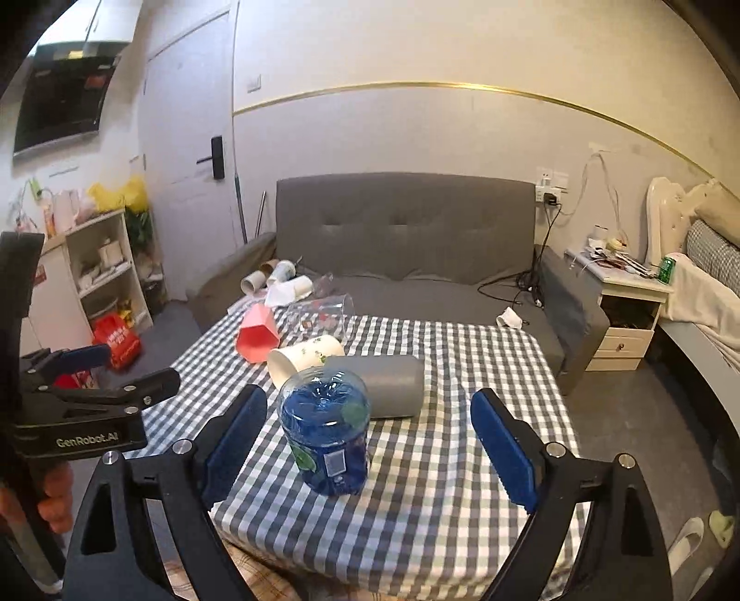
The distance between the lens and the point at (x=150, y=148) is 1.30 m.
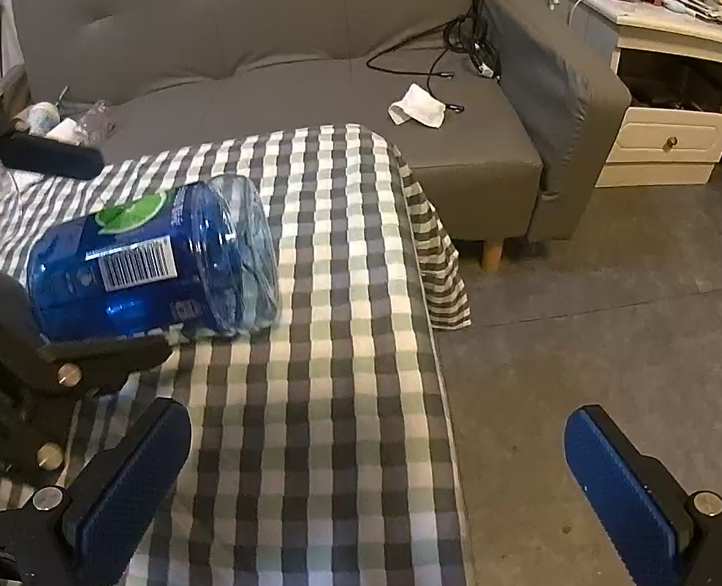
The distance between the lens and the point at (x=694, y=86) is 0.89 m.
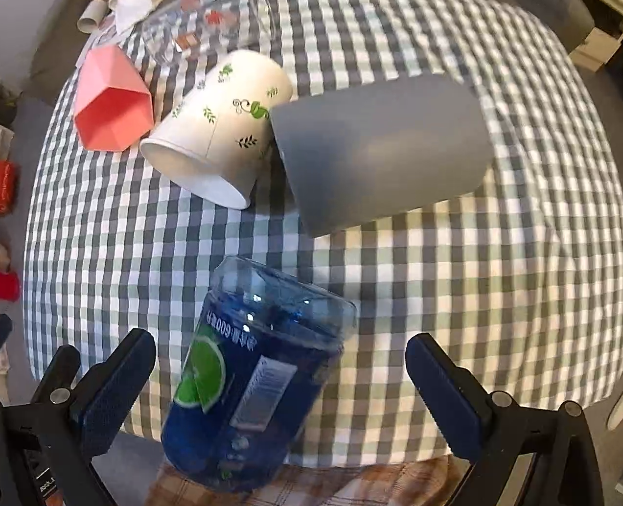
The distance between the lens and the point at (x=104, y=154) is 0.21 m.
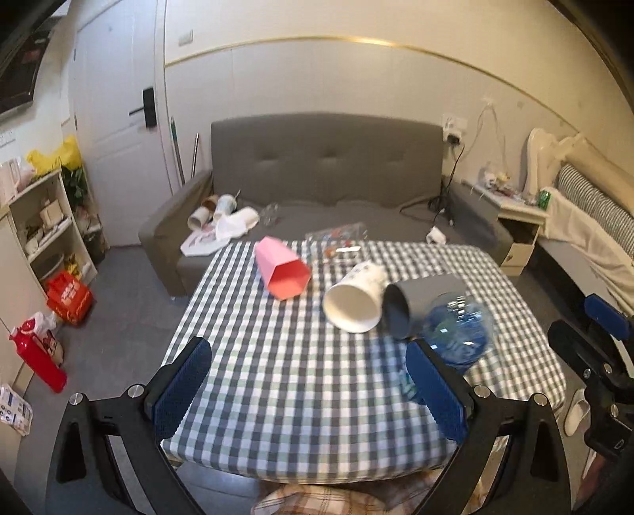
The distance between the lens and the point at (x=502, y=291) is 0.35 m.
